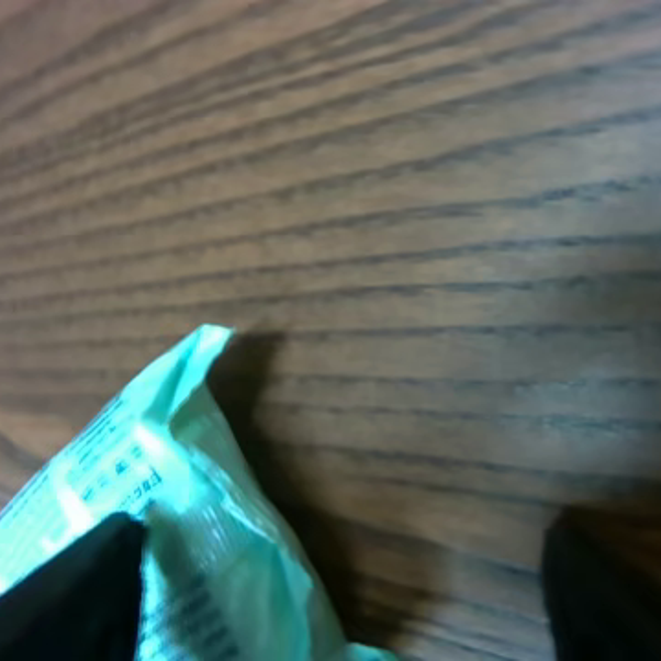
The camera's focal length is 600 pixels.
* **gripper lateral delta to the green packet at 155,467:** 3 centimeters to the left.
